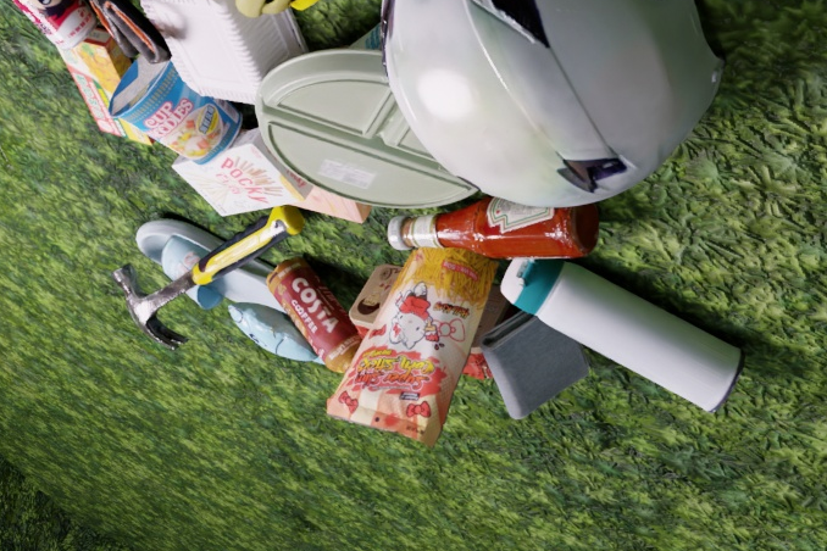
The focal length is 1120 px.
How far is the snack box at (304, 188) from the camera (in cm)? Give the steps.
Edges: (237, 139), (360, 224)
Real size across the view ≈ 15.6 cm
Apparent size = √((360 - 237)² + (224 - 139)²) = 150 px
Distance = focal length × real size / apparent size = 1120 × 15.6 / 150 = 116.5 cm
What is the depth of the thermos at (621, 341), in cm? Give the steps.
Edges: (509, 268), (734, 385)
Real size across the view ≈ 24.0 cm
Apparent size = √((734 - 509)² + (385 - 268)²) = 254 px
Distance = focal length × real size / apparent size = 1120 × 24.0 / 254 = 105.8 cm
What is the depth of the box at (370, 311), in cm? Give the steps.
Edges: (356, 296), (490, 331)
Real size across the view ≈ 15.0 cm
Apparent size = √((490 - 356)² + (331 - 296)²) = 138 px
Distance = focal length × real size / apparent size = 1120 × 15.0 / 138 = 121.7 cm
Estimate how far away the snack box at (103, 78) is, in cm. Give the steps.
Edges: (91, 31), (150, 144)
Real size across the view ≈ 14.0 cm
Apparent size = √((150 - 91)² + (144 - 31)²) = 127 px
Distance = focal length × real size / apparent size = 1120 × 14.0 / 127 = 123.5 cm
